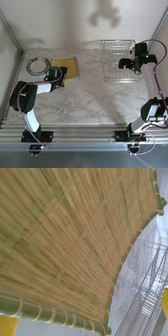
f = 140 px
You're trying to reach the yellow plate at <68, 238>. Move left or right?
Left, judging by the image.
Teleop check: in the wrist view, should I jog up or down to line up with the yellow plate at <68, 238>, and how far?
It's 29 millimeters up.
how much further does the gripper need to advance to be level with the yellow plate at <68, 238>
Roughly 30 millimeters ahead of the tips.
